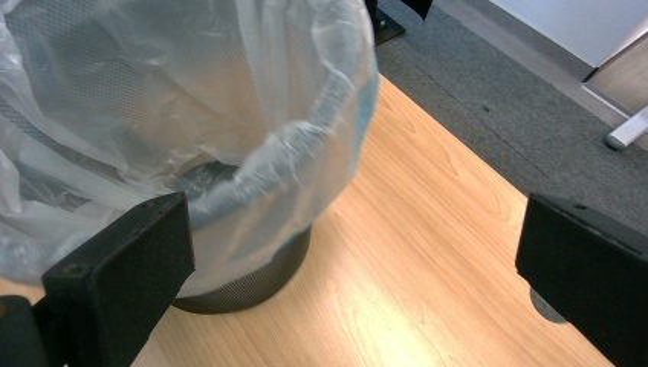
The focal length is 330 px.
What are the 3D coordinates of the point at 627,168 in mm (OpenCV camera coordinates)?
(1111, -51, 1206)

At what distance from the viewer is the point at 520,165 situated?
1.197 m

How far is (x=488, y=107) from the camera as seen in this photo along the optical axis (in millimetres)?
1330

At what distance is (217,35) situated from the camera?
0.278 metres

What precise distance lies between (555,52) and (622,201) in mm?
701

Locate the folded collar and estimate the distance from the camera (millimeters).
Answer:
[306, 153], 132 millimeters

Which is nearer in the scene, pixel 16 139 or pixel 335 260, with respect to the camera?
pixel 16 139

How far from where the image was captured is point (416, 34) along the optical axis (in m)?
1.550

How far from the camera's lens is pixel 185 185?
39.5 centimetres

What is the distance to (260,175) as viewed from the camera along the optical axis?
126mm

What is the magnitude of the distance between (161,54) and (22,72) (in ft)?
0.321

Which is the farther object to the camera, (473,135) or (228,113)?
(473,135)

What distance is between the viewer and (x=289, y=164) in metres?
0.130

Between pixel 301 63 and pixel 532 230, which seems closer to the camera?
pixel 532 230

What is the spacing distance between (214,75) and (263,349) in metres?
0.274

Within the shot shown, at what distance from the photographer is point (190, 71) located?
29.6cm

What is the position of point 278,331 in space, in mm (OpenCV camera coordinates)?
(-47, 155, 347)

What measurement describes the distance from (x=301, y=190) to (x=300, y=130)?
2.6 centimetres
